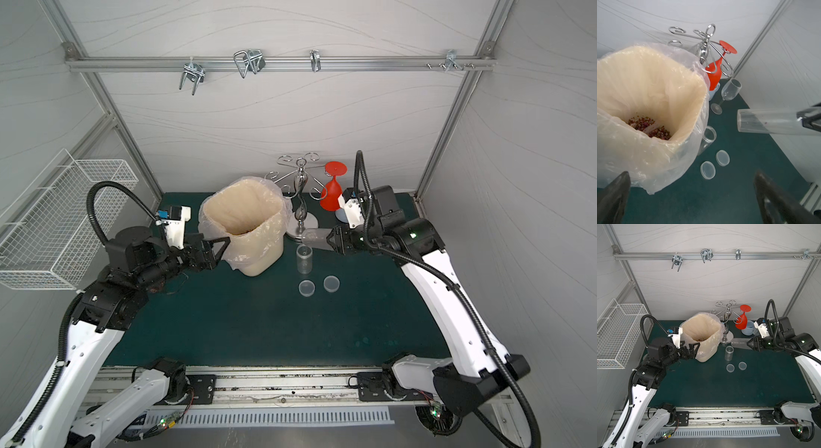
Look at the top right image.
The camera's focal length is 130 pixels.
[request] Tell me the along-axis distance from the gripper's tips to the moldy dried flower tea at (660,133).
A. 70.4 centimeters
B. 45.8 centimeters
C. 29.8 centimeters
[reply] C.
[request] The moldy dried flower tea at (660,133), left or right of the fingertips, and how much?
A. 11.0 centimeters to the left
B. 11.0 centimeters to the right
[reply] A.
